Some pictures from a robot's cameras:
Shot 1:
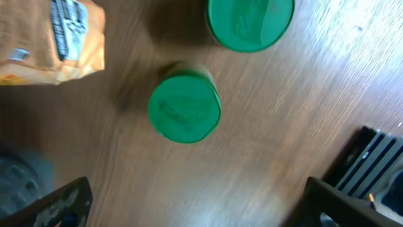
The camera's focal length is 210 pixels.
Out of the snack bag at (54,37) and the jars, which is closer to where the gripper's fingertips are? The jars
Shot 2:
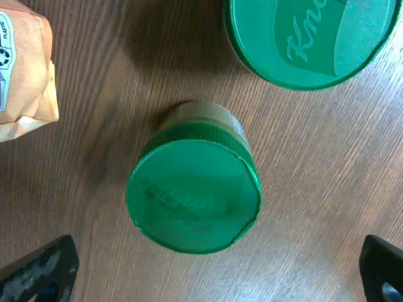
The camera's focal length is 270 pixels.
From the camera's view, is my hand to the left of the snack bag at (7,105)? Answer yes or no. No
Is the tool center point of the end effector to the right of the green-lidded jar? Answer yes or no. Yes
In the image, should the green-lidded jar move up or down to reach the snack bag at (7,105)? Up
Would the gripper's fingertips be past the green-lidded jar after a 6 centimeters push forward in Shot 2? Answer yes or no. Yes
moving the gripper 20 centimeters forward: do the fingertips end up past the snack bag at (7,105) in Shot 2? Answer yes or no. Yes
